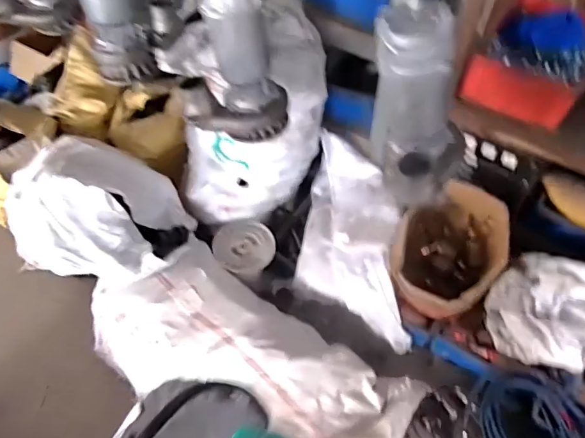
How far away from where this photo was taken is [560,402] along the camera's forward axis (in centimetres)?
125.3

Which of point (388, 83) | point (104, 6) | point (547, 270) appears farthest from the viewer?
point (547, 270)

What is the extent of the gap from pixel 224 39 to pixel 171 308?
2.465 ft

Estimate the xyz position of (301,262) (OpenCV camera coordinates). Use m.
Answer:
(0.029, 0.143, 1.529)

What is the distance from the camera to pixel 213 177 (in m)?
1.521

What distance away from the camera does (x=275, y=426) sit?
4.134ft

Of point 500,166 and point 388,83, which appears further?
point 500,166

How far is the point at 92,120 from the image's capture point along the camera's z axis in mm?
1700

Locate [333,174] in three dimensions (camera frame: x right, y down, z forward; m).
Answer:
(0.150, -0.163, 1.692)

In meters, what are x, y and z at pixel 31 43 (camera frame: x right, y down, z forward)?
(-1.196, -0.804, 2.107)

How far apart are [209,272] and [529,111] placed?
1041 millimetres

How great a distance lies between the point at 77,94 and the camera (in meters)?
1.722

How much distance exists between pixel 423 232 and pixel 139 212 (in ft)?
2.932

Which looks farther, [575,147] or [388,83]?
[575,147]

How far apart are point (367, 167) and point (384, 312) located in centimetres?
51.0

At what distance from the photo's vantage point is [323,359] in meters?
1.315

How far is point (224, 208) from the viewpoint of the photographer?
1574mm

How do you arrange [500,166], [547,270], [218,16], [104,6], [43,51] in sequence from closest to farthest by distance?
[218,16], [104,6], [547,270], [500,166], [43,51]

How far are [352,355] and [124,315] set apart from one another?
0.682 m

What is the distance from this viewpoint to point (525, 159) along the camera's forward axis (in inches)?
54.65

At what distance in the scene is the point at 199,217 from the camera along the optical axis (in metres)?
1.666

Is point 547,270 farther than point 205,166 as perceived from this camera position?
No

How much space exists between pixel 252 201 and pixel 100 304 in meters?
0.570
